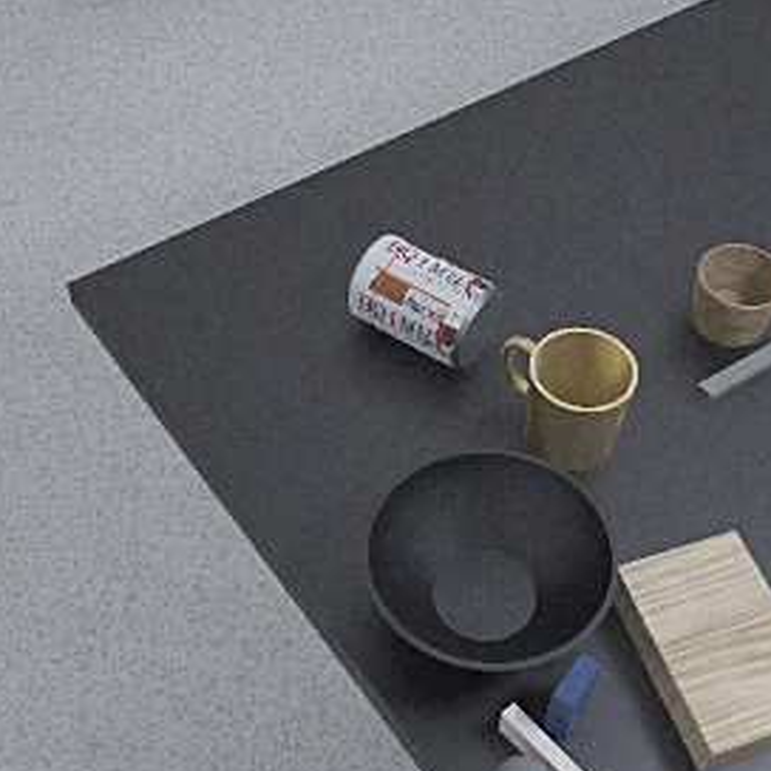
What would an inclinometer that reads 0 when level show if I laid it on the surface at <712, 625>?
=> approximately 0°
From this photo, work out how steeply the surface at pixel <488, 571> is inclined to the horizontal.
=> approximately 0°
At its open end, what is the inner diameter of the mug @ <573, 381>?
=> approximately 2.9 inches
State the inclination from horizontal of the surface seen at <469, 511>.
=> approximately 48°
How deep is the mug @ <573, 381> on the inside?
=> approximately 3.1 inches
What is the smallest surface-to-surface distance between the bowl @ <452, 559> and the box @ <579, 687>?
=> approximately 0.2 inches
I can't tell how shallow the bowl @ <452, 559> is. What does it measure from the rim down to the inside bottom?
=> approximately 2.3 inches
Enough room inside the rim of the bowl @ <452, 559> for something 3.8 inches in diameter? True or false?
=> true
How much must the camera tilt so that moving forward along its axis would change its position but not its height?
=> approximately 51°
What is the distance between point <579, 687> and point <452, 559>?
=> approximately 6.0 inches
